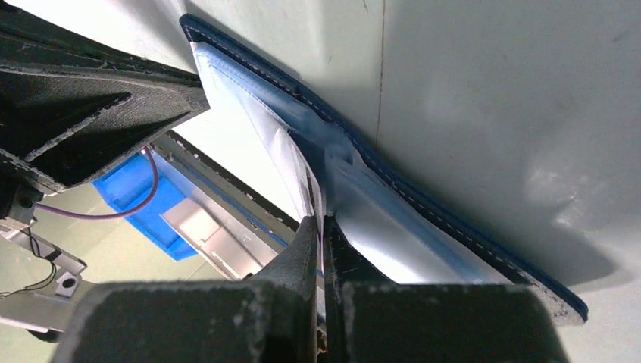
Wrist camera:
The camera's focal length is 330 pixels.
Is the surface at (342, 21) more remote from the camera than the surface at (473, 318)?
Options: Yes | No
Yes
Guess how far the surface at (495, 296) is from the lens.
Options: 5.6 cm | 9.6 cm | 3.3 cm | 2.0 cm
3.3 cm
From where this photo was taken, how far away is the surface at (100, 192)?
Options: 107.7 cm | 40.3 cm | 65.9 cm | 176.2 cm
65.9 cm
